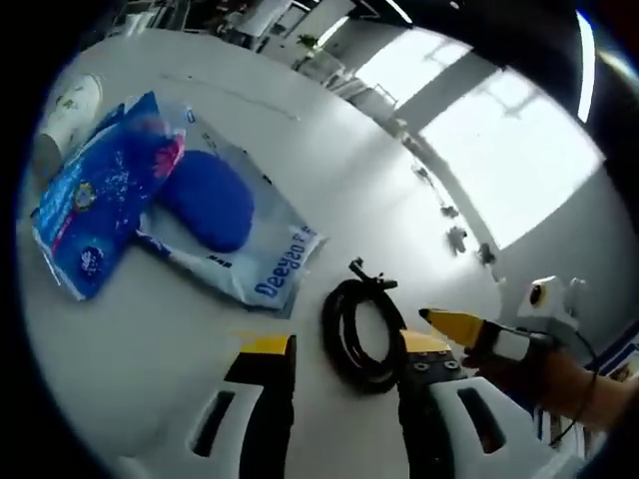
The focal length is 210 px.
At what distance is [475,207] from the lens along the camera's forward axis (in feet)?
5.945

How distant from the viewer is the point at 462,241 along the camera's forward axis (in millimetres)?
642

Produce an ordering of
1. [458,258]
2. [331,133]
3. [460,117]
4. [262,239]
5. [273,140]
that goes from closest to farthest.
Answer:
[262,239]
[273,140]
[331,133]
[458,258]
[460,117]

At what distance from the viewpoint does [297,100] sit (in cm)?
42.3

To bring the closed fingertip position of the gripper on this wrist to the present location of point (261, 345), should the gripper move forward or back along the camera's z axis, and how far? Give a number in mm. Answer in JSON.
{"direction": "back", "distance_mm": 36}

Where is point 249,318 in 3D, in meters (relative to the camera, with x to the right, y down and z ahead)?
(-0.060, 0.049, 0.126)

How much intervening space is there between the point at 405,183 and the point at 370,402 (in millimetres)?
614

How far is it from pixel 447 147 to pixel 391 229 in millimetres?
2358

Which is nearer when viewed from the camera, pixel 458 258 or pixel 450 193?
pixel 458 258

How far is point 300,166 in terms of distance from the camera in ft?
0.876

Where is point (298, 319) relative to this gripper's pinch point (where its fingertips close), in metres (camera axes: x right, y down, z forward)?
(-0.029, 0.005, 0.026)

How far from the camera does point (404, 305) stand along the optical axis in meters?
0.255

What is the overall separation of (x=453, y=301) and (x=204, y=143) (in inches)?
19.18

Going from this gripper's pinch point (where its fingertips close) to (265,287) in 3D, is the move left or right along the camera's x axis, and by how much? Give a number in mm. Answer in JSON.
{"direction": "left", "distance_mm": 46}

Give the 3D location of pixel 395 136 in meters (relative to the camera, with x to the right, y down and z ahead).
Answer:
(0.545, -1.063, 1.820)

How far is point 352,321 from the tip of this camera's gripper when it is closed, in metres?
0.047

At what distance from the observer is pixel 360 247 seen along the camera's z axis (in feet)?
0.847

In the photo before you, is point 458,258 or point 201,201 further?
point 458,258

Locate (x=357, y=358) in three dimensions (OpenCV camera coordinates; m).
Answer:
(0.015, 0.091, 0.153)

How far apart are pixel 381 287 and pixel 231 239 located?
14.9cm

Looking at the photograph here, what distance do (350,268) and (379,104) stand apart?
7.347 ft

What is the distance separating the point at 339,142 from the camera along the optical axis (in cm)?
42.9

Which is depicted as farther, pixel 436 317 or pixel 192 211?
pixel 436 317

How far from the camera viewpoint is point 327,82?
2373 millimetres

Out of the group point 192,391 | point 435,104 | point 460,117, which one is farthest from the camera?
point 435,104

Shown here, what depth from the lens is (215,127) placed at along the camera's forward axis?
0.193m

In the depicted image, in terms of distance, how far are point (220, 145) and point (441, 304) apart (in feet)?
1.314
